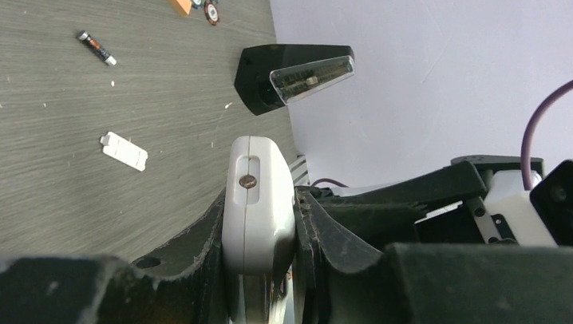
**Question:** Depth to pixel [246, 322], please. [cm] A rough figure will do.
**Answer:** 11 cm

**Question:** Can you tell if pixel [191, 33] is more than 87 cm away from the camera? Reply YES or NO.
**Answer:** NO

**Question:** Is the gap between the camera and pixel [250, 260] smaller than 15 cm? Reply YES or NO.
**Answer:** YES

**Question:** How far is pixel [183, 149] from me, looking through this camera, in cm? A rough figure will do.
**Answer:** 45 cm

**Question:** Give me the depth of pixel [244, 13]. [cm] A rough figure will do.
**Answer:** 67 cm

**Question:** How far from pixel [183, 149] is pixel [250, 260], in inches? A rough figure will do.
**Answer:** 15 in

